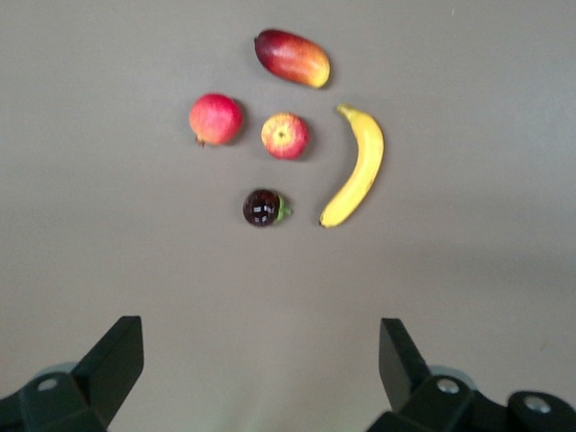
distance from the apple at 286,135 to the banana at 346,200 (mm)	132
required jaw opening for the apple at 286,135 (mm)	69
